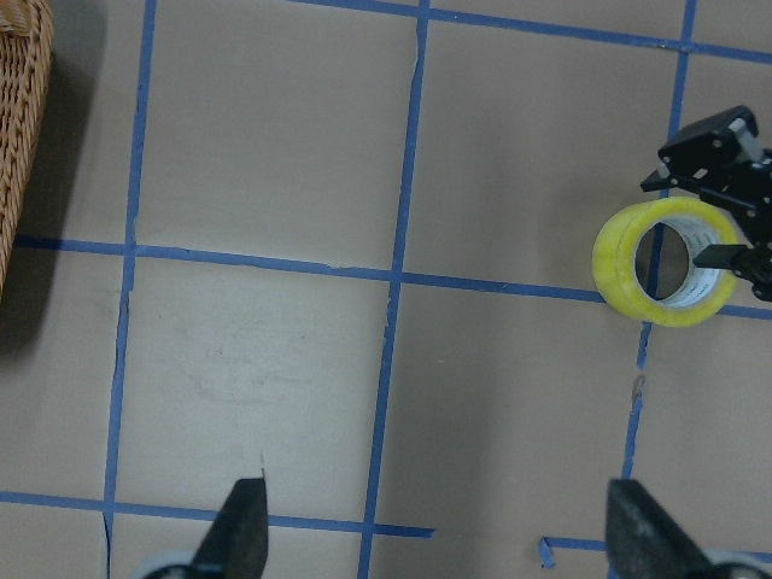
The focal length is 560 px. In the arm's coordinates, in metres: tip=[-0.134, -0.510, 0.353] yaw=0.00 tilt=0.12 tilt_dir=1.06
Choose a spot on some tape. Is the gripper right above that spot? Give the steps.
Tape: pixel (706, 288)
Where the gripper would land: (384, 349)
Gap right in the picture: about 0.283 m
Gap up in the picture: about 0.049 m
Picture right, in the arm's axes = (cos(yaw), sin(yaw)) = (cos(0.00), sin(0.00)) = (1.000, 0.000)
Picture up, in the arm's axes = (-sin(yaw), cos(yaw)) = (0.000, 1.000)
Move = gap right * picture right + gap up * picture up = 0.283 * (1.000, 0.000) + 0.049 * (0.000, 1.000) = (0.283, 0.049) m
Goal = tip + move = (-0.134, -0.510) + (0.283, 0.049) = (0.149, -0.461) m
Distance to move = sqrt(0.283^2 + 0.049^2) = 0.287 m
Lined up (within 0.02 m)? 0.287 >= 0.02, so no
